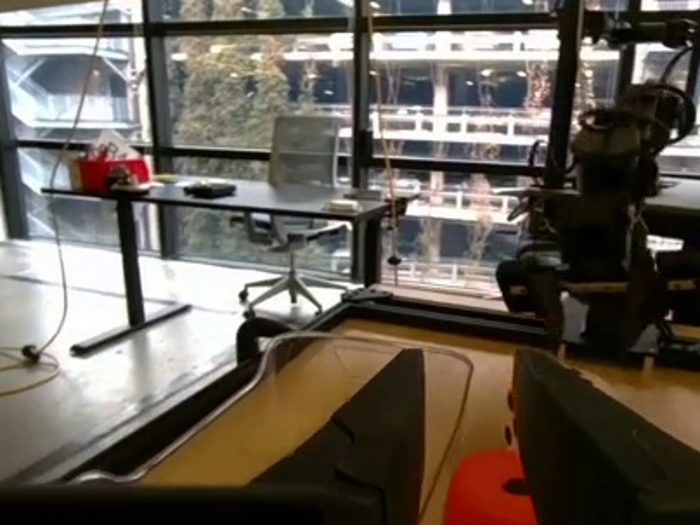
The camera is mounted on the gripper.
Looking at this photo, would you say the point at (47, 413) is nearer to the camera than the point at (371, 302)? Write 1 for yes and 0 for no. 0
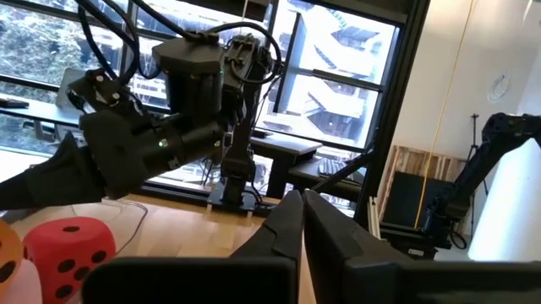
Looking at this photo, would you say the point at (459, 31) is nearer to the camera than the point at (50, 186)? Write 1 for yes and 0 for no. 0
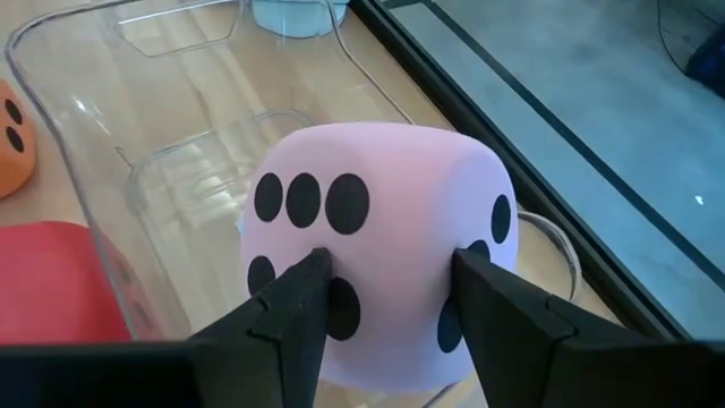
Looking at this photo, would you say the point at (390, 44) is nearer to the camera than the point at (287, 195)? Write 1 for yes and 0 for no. 0
